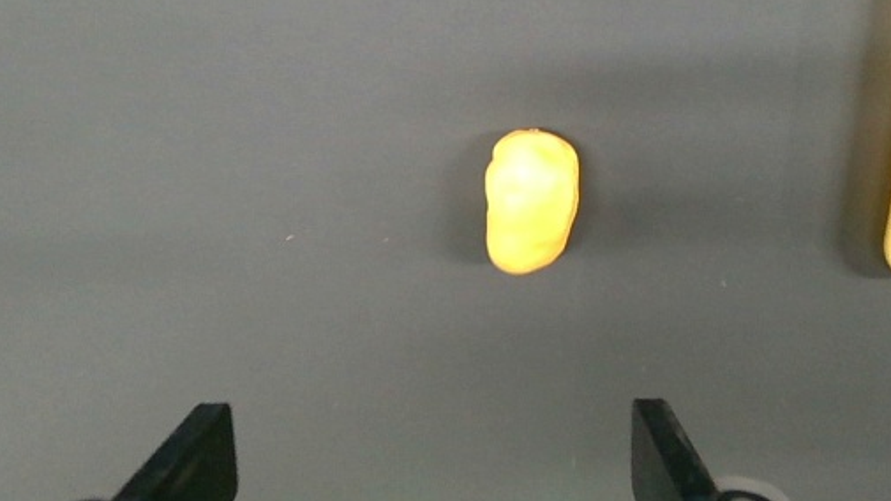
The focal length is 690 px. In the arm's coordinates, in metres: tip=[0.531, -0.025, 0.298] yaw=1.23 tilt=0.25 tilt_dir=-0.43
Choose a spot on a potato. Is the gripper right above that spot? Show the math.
Potato: pixel (531, 200)
Going straight down, the gripper lands at: (471, 129)
Error right in the image ≈ 0.036 m
Error up in the image ≈ -0.031 m
Image right, in the arm's axes = (cos(yaw), sin(yaw)) = (cos(1.23), sin(1.23)) = (0.334, 0.942)
Image up, in the arm's axes = (-sin(yaw), cos(yaw)) = (-0.942, 0.334)
Move = error right × image right + error up × image up = 0.036 × (0.334, 0.942) + (-0.031) × (-0.942, 0.334) = (0.041, 0.024) m
Goal = tip + move = (0.531, -0.025) + (0.041, 0.024) = (0.572, -0.001) m
Length of the move = √(0.041² + 0.024²) = 0.048 m
Lined up (within 0.02 m)? 0.048 ≥ 0.02, so no
